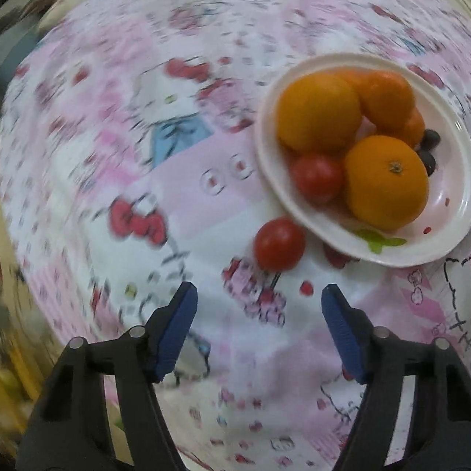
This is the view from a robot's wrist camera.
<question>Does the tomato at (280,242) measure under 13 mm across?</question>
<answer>No</answer>
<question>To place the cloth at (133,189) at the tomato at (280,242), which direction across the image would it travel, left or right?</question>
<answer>right</answer>
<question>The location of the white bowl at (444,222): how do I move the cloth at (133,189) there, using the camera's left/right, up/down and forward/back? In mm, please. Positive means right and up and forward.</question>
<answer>(+236, -24, -13)</answer>
